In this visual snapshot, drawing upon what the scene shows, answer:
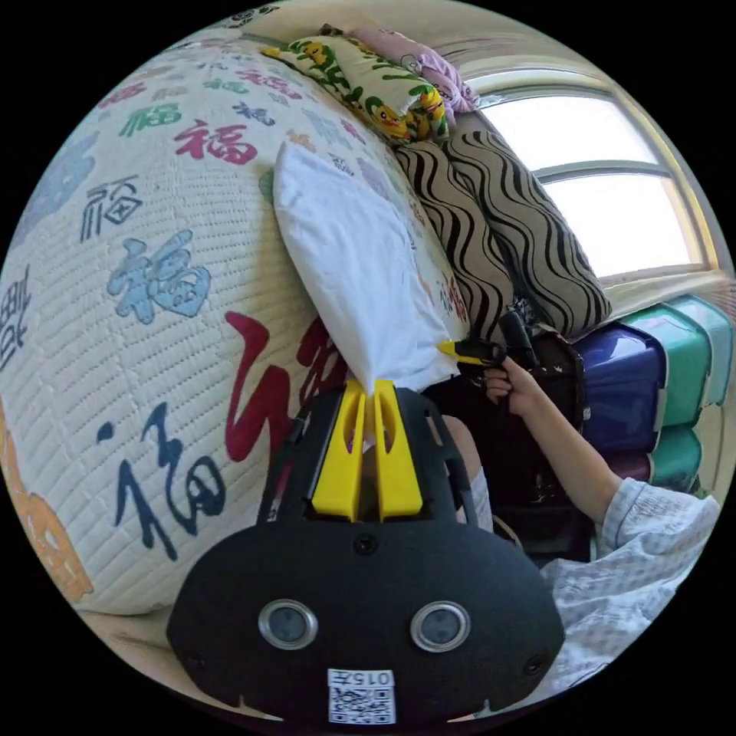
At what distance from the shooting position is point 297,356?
179 millimetres

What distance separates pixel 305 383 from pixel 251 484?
0.09 m

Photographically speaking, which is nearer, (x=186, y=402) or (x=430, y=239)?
(x=186, y=402)

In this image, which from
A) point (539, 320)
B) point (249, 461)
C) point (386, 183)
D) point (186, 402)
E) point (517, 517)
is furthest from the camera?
point (539, 320)

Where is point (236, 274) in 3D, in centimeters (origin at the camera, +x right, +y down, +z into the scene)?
(-10.8, -8.0, 14.1)

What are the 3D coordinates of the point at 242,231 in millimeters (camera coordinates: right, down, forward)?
(-118, -132, 150)

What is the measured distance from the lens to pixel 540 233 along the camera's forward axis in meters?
0.55

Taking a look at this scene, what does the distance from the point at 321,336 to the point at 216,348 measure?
0.322 feet

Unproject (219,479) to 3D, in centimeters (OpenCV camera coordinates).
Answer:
(-10.2, 7.0, 11.2)

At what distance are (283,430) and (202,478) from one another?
0.234 feet

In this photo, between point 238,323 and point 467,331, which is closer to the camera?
point 238,323

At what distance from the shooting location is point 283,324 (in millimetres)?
172

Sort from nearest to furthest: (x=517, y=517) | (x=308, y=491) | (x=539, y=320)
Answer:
(x=308, y=491) < (x=517, y=517) < (x=539, y=320)

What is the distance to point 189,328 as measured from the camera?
111 millimetres

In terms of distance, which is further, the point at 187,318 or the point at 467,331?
the point at 467,331

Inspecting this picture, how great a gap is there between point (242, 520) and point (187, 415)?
0.08 meters

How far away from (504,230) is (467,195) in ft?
0.67

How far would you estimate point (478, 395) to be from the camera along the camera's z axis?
60.0 centimetres

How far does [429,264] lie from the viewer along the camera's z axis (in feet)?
1.77

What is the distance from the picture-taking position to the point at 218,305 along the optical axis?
129mm

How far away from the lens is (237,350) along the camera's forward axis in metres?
0.14

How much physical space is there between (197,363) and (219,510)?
0.10m

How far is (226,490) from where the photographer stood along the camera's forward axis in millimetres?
114
